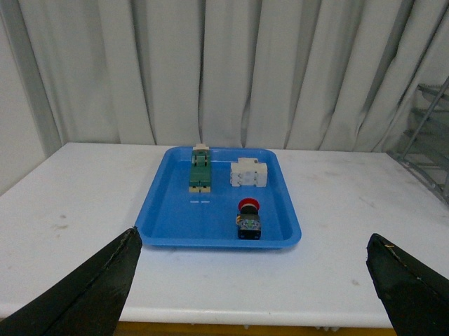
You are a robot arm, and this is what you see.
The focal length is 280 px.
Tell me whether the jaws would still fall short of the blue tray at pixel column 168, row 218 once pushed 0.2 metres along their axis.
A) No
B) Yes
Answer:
B) Yes
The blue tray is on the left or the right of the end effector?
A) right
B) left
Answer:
B) left
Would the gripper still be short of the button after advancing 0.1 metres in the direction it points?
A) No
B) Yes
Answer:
B) Yes
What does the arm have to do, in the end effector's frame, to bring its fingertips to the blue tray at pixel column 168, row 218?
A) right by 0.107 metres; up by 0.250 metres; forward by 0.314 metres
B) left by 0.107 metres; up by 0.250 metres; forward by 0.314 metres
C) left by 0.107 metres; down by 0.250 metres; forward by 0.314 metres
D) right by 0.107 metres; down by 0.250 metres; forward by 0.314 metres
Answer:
C) left by 0.107 metres; down by 0.250 metres; forward by 0.314 metres
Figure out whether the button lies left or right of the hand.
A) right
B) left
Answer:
A) right
